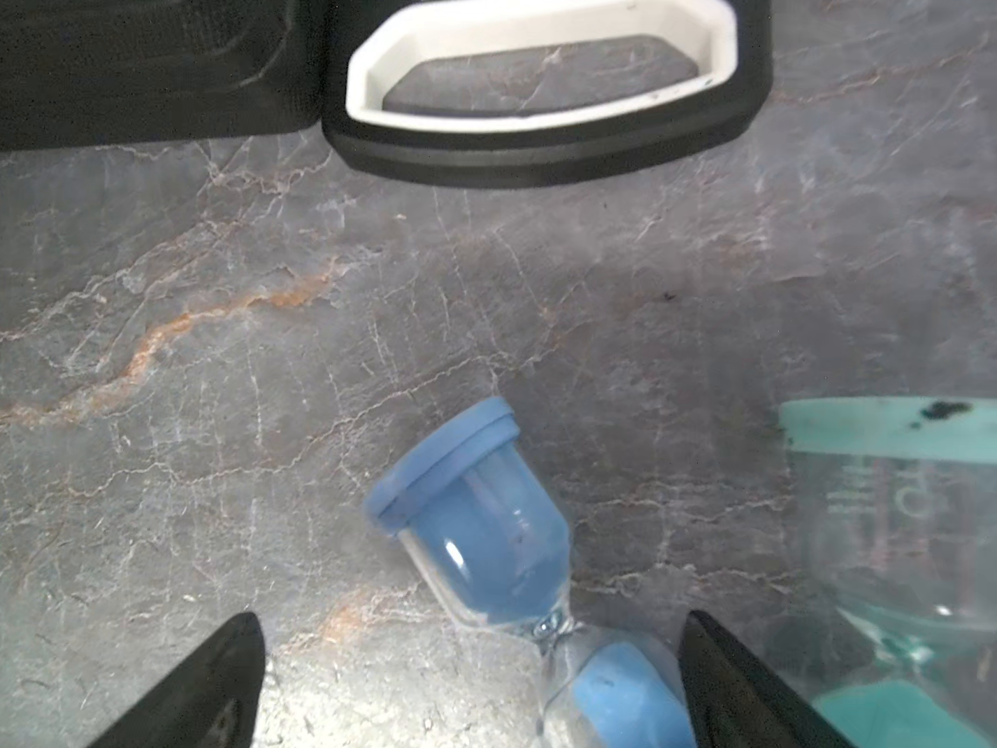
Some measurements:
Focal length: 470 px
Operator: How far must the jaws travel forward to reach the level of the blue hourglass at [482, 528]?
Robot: 0.7 inches
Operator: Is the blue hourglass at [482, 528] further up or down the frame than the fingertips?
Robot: up
